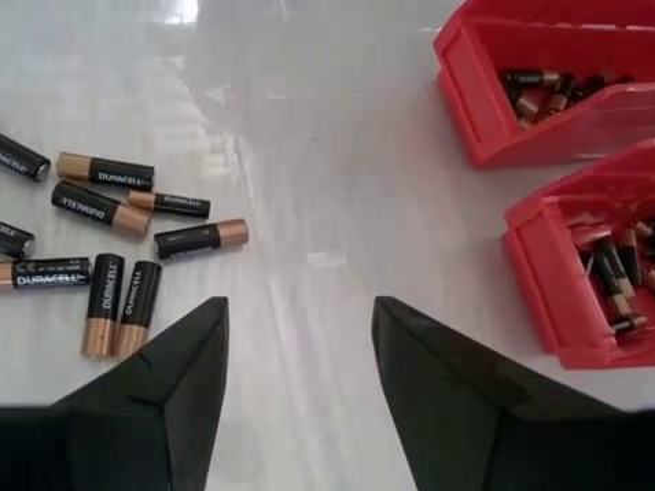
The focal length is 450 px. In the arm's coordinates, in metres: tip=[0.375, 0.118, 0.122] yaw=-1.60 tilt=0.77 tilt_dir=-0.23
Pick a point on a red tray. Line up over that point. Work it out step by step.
Red tray: at (635, 39)
Spot straight below the gripper: (233, 375)
Offset right in the picture ≈ 0.303 m
Offset up in the picture ≈ 0.257 m
Picture right, in the arm's axes = (cos(yaw), sin(yaw)) = (cos(-1.60), sin(-1.60)) = (-0.029, -1.000)
Picture up, in the arm's axes = (-sin(yaw), cos(yaw)) = (1.000, -0.029)
Move = offset right × picture right + offset up × picture up = 0.303 × (-0.029, -1.000) + 0.257 × (1.000, -0.029) = (0.248, -0.310) m
Target = tip + move = (0.375, 0.118) + (0.248, -0.310) = (0.623, -0.192) m
Distance to move = √(0.248² + (-0.310)²) = 0.397 m
Already lined up (within 0.02 m)? 0.397 ≥ 0.02, so no
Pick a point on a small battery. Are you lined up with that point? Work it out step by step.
Small battery: at (41, 273)
Spot straight below the gripper: (233, 375)
Offset right in the picture ≈ -0.093 m
Offset up in the picture ≈ 0.040 m
Picture right, in the arm's axes = (cos(yaw), sin(yaw)) = (cos(-1.60), sin(-1.60)) = (-0.029, -1.000)
Picture up, in the arm's axes = (-sin(yaw), cos(yaw)) = (1.000, -0.029)
Move = offset right × picture right + offset up × picture up = -0.093 × (-0.029, -1.000) + 0.040 × (1.000, -0.029) = (0.043, 0.092) m
Target = tip + move = (0.375, 0.118) + (0.043, 0.092) = (0.418, 0.210) m
Distance to move = √(0.043² + 0.092²) = 0.102 m
Lined up (within 0.02 m)? 0.102 ≥ 0.02, so no
